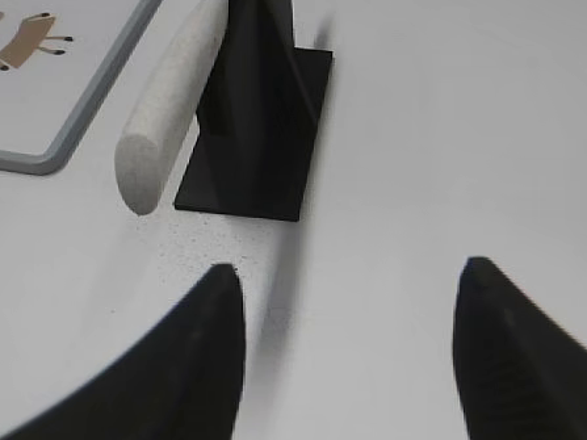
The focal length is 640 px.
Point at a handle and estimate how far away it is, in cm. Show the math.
Pixel: (154, 133)
Endpoints: (147, 83), (197, 103)
Span in pixels = √((197 - 147)² + (103 - 83)²) = 54 px
Real span ≈ 2.2 cm
Depth = focal length × real span / span in pixels = 640 × 2.2 / 54 = 26.1 cm
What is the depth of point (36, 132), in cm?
43.5
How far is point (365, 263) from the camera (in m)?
0.38
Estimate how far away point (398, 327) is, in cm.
35.9
